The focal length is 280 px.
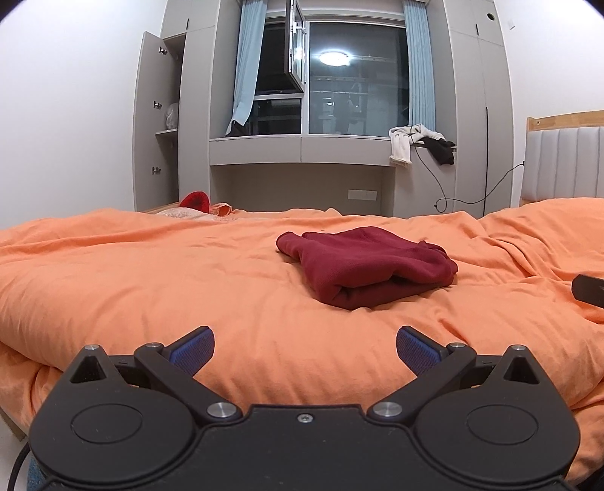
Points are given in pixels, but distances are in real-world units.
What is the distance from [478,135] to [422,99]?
25.34 inches

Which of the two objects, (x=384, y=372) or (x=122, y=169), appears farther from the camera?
(x=122, y=169)

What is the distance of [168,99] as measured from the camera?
195.0 cm

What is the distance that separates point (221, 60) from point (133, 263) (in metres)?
2.197

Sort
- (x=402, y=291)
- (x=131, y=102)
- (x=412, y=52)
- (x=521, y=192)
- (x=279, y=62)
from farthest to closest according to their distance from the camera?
(x=279, y=62), (x=412, y=52), (x=131, y=102), (x=521, y=192), (x=402, y=291)

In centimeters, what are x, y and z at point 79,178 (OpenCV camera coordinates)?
(-139.1, -51.0, 125.7)

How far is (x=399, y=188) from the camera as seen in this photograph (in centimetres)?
185.2

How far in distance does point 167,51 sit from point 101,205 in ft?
4.844

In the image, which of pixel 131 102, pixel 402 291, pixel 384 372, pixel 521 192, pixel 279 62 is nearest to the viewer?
pixel 384 372

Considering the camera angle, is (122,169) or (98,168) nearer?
(98,168)

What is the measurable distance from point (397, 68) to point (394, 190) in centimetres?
161.2

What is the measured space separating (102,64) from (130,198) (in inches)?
41.43

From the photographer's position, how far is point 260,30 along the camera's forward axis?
6.293 ft

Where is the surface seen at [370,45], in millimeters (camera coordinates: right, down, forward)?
(667, -2241, 2241)

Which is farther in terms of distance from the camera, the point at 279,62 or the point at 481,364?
the point at 279,62

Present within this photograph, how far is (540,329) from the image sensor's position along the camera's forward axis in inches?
8.73

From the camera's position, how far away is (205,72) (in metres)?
1.700

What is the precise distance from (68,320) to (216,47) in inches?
91.58

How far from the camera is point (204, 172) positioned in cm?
194.1

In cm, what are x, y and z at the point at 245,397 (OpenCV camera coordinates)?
(-4.4, 10.0, 18.7)

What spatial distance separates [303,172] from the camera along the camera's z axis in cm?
238.6

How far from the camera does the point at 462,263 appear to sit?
475mm

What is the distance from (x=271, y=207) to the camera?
2495 millimetres
